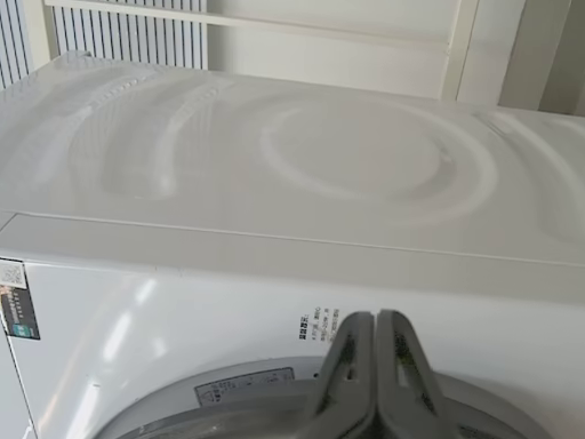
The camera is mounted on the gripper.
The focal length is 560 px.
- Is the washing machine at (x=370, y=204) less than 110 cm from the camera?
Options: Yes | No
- Yes
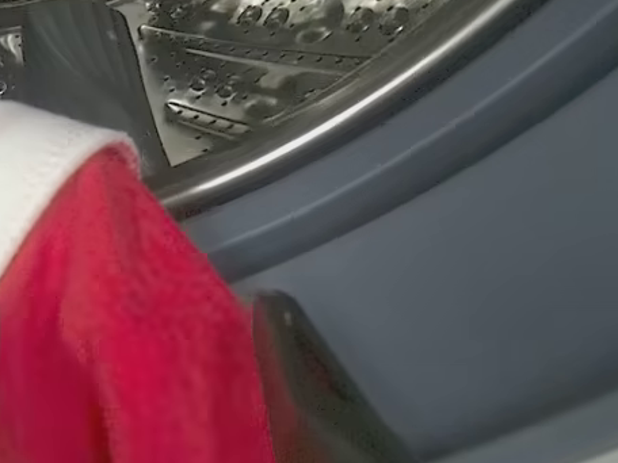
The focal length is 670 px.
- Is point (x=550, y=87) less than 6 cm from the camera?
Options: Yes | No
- No
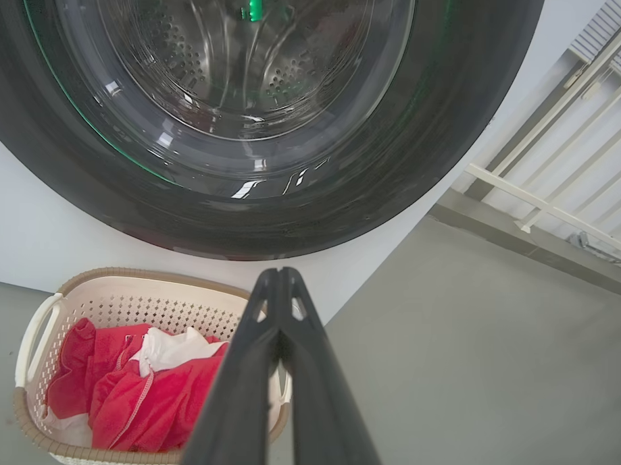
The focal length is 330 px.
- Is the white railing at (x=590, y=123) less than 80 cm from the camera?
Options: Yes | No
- No
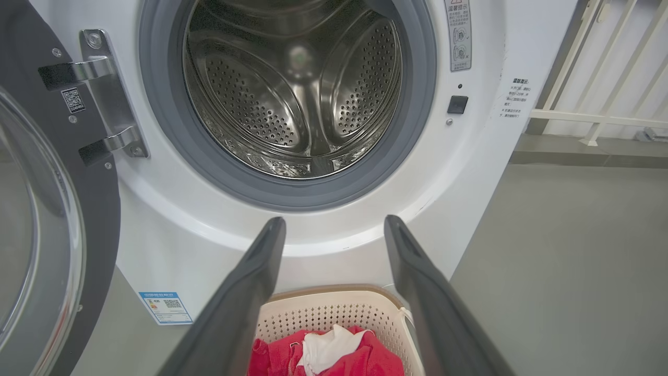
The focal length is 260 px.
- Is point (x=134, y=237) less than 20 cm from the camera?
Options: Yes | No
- No
